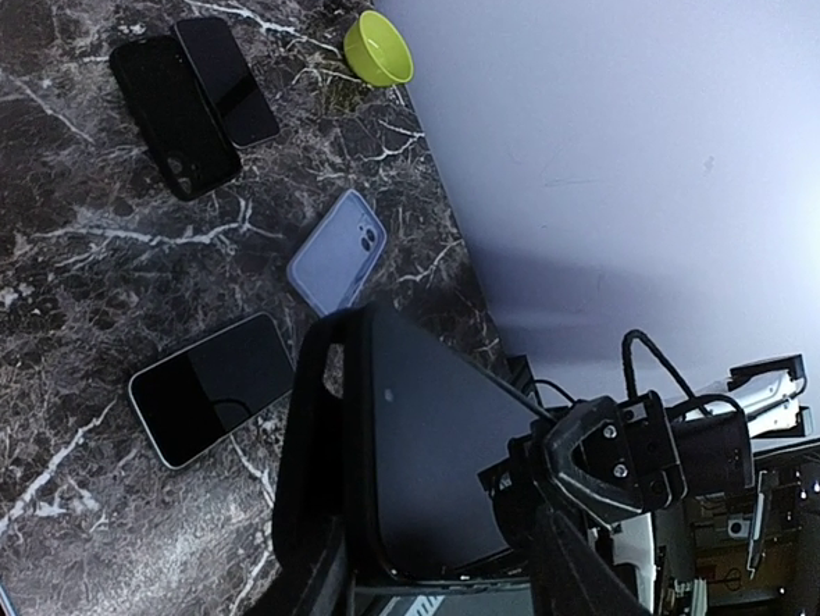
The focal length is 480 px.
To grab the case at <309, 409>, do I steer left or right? left
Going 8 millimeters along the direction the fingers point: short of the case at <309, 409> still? yes
